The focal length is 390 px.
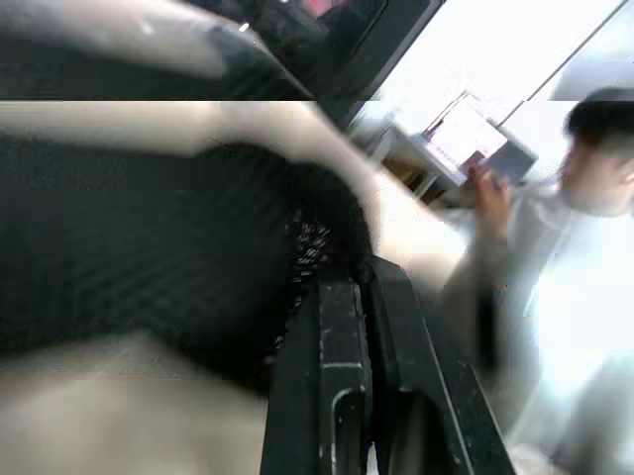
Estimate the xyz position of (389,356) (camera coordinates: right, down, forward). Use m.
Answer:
(0.011, 0.019, 0.062)

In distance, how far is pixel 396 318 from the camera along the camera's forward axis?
0.068 m

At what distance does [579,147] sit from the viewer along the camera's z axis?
2.777 feet

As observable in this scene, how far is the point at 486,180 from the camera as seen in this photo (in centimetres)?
89.8

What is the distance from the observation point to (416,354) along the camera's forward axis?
0.062m

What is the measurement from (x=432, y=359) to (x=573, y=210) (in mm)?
1009

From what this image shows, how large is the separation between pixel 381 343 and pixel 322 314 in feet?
0.037

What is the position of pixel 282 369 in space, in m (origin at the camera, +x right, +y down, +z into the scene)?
(-0.005, 0.020, 0.060)

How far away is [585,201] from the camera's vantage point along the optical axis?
85.4 cm

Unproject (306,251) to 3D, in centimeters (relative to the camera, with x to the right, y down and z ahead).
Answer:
(-0.3, 0.3, 10.9)

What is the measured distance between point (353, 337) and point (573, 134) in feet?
3.279

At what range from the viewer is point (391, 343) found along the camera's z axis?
0.063 m

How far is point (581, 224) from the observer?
0.862m

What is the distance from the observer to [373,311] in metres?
0.072

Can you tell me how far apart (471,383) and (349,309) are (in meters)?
0.023

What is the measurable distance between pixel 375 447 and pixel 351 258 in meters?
0.039

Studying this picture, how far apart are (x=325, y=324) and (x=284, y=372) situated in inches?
0.43

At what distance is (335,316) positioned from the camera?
0.068m
